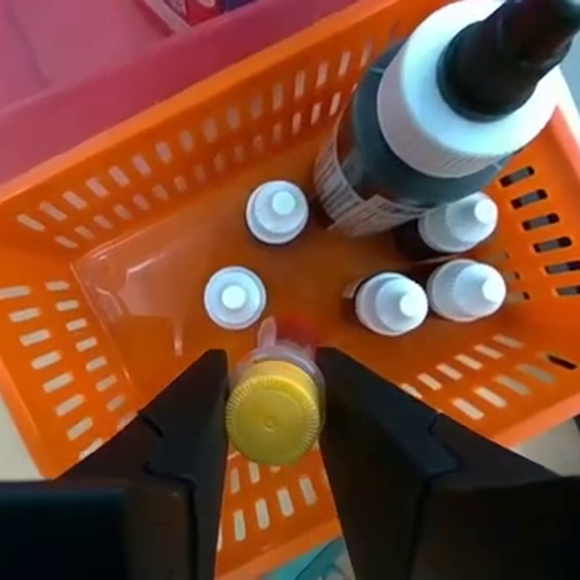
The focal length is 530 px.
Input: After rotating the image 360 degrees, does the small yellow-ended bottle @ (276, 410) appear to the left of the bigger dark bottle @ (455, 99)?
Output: Yes
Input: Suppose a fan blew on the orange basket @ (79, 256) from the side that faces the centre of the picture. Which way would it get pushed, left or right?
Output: Left
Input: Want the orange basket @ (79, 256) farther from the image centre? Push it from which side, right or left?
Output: Right
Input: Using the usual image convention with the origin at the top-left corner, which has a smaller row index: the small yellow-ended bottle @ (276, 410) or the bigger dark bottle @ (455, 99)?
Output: The bigger dark bottle
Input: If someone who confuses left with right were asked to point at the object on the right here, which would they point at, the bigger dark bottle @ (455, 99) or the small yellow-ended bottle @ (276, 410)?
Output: The small yellow-ended bottle
